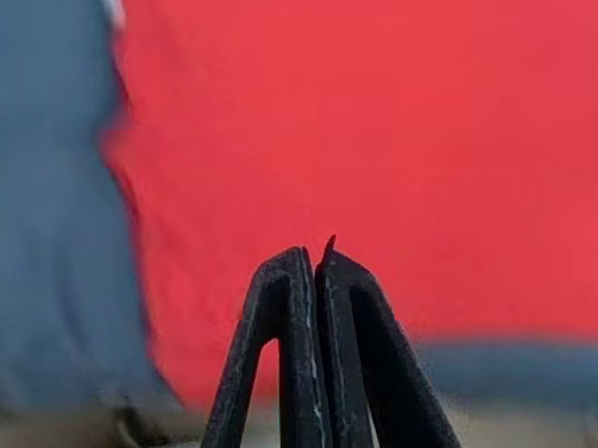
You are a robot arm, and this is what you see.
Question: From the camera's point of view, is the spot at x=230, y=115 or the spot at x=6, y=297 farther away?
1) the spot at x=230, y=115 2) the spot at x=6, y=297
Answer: 1

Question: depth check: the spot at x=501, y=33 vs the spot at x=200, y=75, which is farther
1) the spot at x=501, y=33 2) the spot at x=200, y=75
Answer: 1

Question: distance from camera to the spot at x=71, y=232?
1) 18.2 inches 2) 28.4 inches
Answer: 1

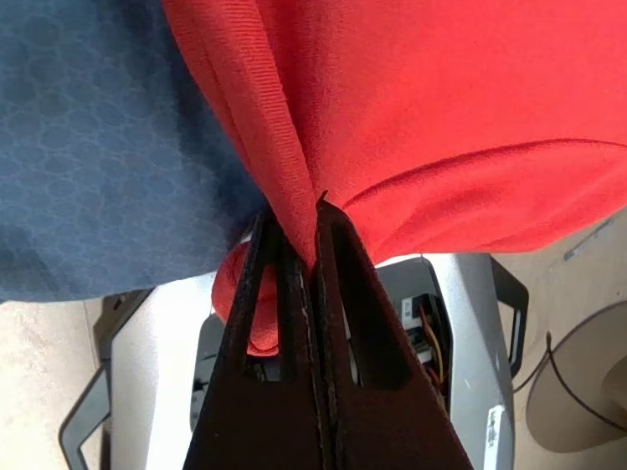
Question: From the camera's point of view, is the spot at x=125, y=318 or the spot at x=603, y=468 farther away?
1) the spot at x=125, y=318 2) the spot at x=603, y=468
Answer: 2

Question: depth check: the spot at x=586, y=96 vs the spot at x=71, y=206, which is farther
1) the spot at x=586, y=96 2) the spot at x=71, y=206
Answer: 1

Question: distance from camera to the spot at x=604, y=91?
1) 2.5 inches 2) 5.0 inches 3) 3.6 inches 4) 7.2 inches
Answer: 4

